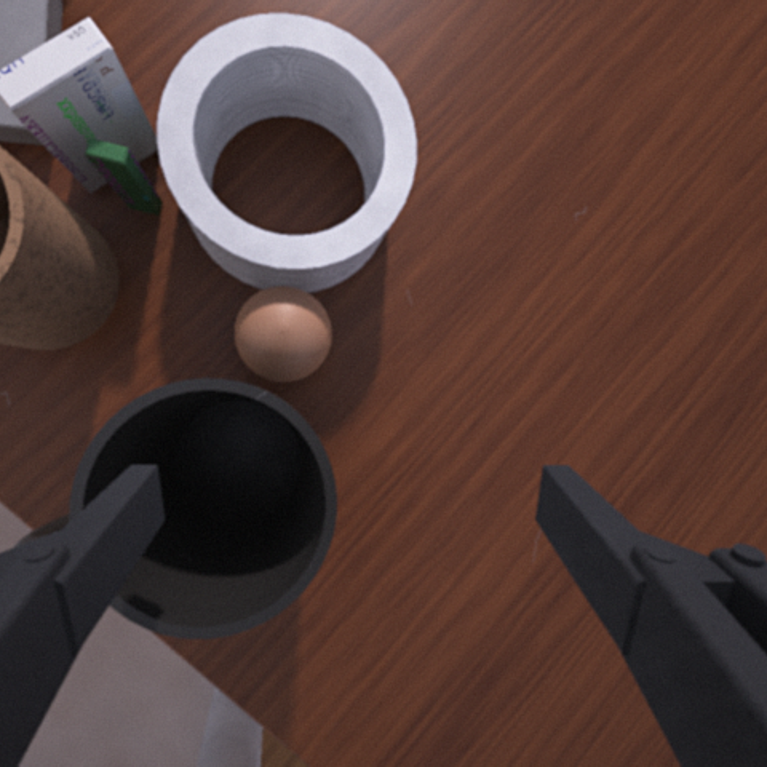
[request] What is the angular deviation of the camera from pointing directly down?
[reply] About 12°
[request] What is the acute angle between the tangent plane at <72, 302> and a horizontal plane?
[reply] About 90°
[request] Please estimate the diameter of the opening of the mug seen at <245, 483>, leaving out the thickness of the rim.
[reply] About 7 centimeters
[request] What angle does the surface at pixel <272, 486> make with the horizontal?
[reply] About 0°
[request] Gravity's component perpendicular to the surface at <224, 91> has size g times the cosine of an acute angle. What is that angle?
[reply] About 90°
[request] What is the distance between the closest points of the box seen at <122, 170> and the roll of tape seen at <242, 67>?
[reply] About 1 centimeter
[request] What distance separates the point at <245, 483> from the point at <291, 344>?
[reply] About 8 centimeters
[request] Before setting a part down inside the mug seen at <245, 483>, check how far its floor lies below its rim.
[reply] About 9 centimeters
